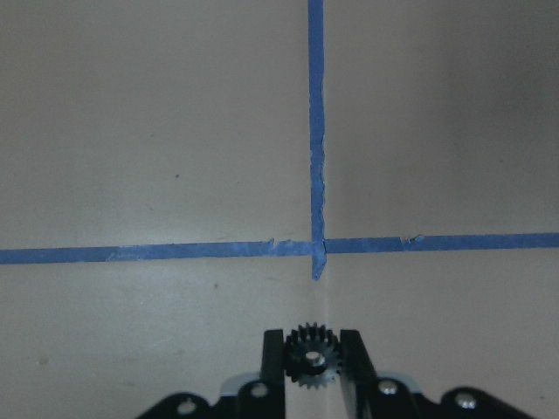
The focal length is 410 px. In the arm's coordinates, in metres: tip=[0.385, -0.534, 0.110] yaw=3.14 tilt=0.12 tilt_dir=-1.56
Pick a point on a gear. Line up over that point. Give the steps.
Gear: pixel (313, 362)
Spot straight below the gripper: (311, 355)
Offset right in the image ~ 0.000 m
Offset up in the image ~ 0.002 m
Image right, in the arm's axes = (cos(yaw), sin(yaw)) = (cos(3.14), sin(3.14)) = (-1.000, 0.002)
Image up, in the arm's axes = (-sin(yaw), cos(yaw)) = (-0.002, -1.000)
Move = offset right * image right + offset up * image up = 0.000 * (-1.000, 0.002) + 0.002 * (-0.002, -1.000) = (0.000, -0.002) m
Goal = tip + move = (0.385, -0.534) + (0.000, -0.002) = (0.385, -0.536) m
Distance to move = sqrt(0.000**2 + (-0.002)**2) = 0.002 m
Lined up before the move (within 0.02 m)? 0.002 < 0.02, so yes
